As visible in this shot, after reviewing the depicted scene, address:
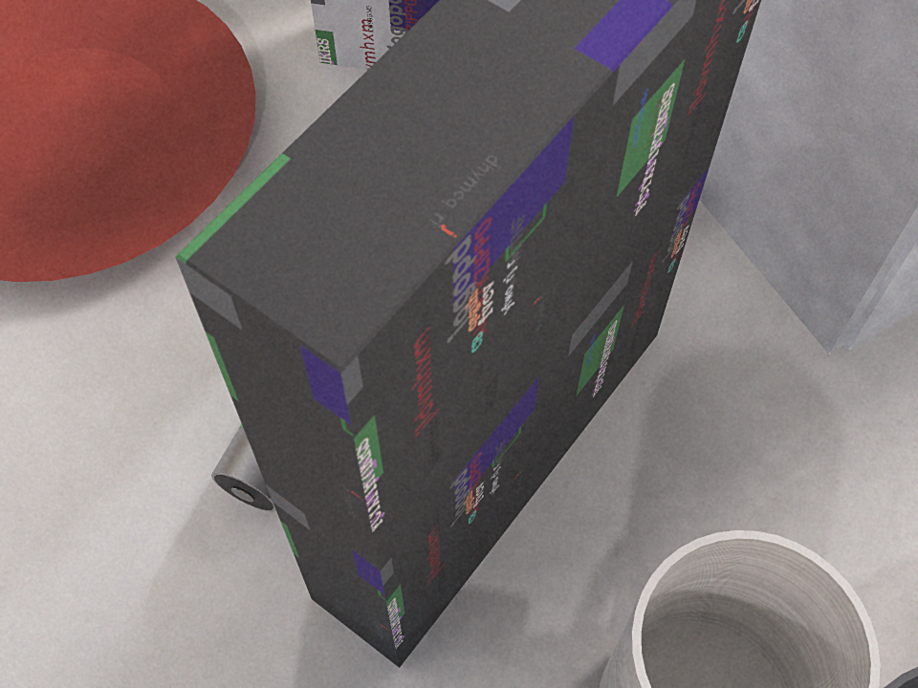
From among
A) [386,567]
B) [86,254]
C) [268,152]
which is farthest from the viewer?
[268,152]

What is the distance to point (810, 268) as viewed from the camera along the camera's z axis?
1.815ft

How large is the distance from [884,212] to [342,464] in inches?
11.12

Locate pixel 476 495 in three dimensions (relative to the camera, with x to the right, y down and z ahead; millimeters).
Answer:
(7, 57, 438)

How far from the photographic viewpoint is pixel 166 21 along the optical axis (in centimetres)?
65.8

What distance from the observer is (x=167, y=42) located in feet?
2.15

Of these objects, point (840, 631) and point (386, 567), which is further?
point (840, 631)

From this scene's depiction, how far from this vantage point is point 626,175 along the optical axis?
14.20 inches

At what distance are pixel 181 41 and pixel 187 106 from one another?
0.04 metres

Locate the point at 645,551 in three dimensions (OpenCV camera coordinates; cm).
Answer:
(8.4, 9.3, 52.7)

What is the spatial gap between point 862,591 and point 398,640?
209 mm

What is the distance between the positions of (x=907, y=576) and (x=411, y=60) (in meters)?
0.36

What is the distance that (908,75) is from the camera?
1.420 ft

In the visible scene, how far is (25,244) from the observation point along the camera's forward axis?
592 mm

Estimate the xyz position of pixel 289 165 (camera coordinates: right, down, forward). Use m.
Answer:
(-0.040, -0.042, 0.280)

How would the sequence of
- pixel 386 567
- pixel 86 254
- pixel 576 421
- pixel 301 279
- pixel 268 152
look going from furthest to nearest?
pixel 268 152 > pixel 86 254 > pixel 576 421 > pixel 386 567 > pixel 301 279

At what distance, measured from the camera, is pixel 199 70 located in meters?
0.65

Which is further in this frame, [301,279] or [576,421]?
[576,421]

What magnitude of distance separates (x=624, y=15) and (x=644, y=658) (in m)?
0.30

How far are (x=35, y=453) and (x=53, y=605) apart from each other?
0.245 ft

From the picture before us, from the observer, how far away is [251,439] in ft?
1.17

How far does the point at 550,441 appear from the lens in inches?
19.71
